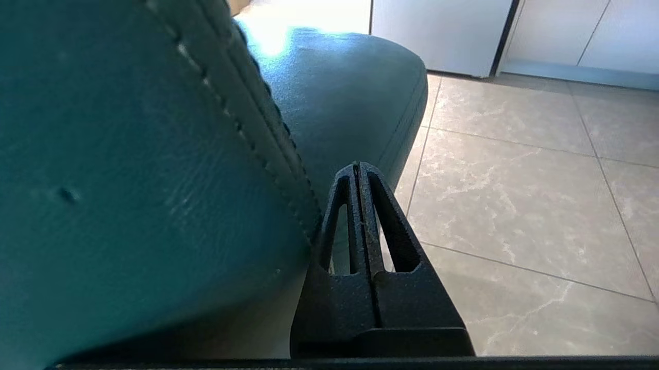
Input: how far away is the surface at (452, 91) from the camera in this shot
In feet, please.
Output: 5.3ft
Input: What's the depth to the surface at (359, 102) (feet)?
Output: 0.7ft
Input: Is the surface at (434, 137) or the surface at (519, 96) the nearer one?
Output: the surface at (434, 137)
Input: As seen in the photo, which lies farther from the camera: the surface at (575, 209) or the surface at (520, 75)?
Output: the surface at (520, 75)
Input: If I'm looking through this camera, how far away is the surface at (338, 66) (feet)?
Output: 0.8ft
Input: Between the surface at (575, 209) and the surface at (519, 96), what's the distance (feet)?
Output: 2.5ft
